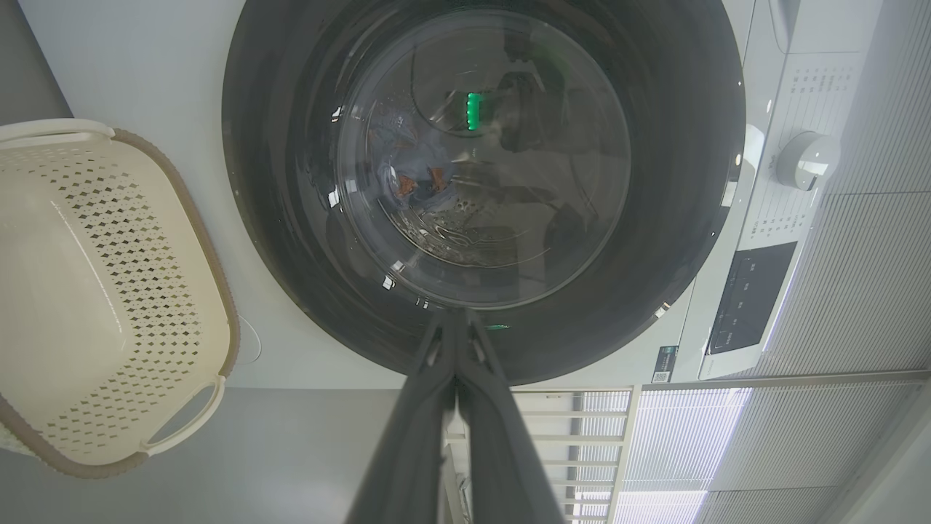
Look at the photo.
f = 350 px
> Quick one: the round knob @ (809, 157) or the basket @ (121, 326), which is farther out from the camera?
basket
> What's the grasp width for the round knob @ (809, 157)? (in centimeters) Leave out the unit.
5.4
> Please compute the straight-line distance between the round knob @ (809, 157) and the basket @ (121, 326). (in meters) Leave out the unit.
0.804
